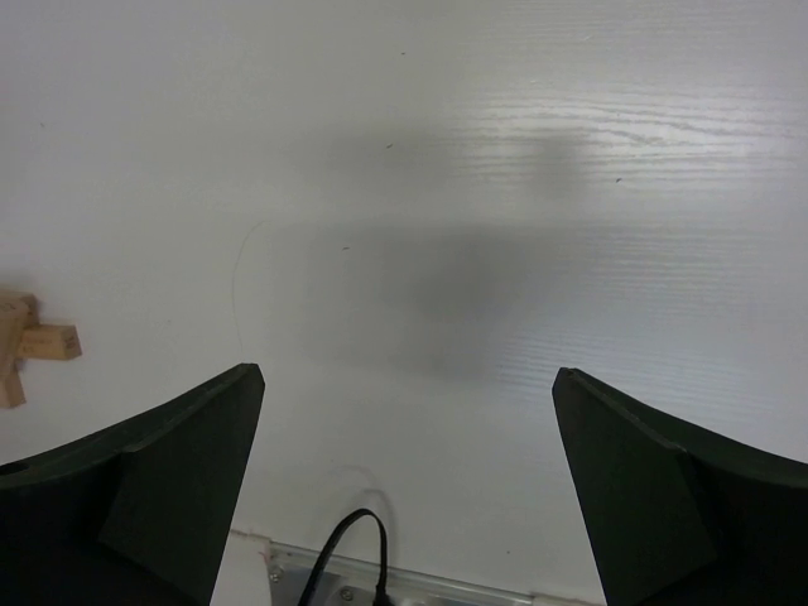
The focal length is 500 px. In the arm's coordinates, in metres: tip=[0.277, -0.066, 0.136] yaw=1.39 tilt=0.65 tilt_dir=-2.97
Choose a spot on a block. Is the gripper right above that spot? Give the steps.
Block: pixel (46, 341)
Spot straight below the gripper: (471, 284)
Gap right in the image: about -0.325 m
Gap up in the image: about -0.057 m
Image right, in the arm's axes = (cos(yaw), sin(yaw)) = (cos(1.39), sin(1.39)) = (0.180, 0.984)
Image up, in the arm's axes = (-sin(yaw), cos(yaw)) = (-0.984, 0.180)
Move = gap right * image right + gap up * image up = -0.325 * (0.180, 0.984) + (-0.057) * (-0.984, 0.180) = (-0.002, -0.330) m
Goal = tip + move = (0.277, -0.066) + (-0.002, -0.330) = (0.275, -0.396) m
Distance to move = sqrt((-0.002)^2 + (-0.330)^2) = 0.330 m
Lined up (within 0.02 m)? 0.330 >= 0.02, so no
